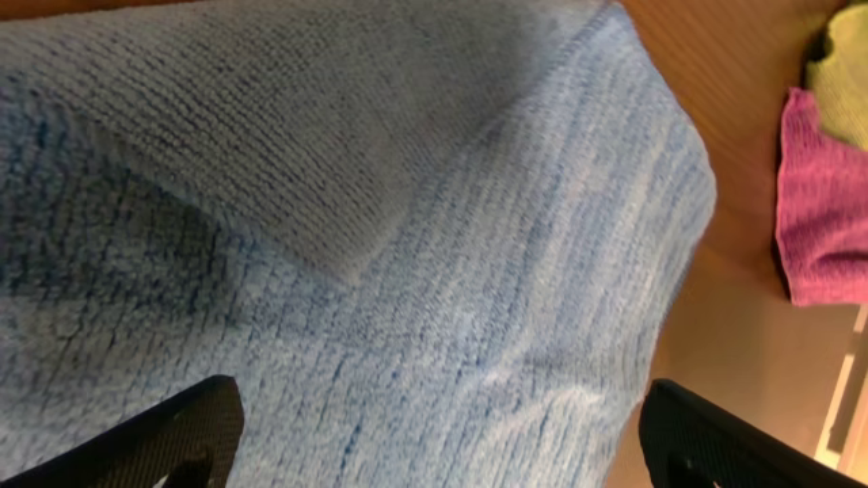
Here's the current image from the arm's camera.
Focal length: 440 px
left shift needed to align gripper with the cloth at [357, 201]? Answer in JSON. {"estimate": true}
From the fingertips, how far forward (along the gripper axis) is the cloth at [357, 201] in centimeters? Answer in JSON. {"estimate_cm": 5.4}
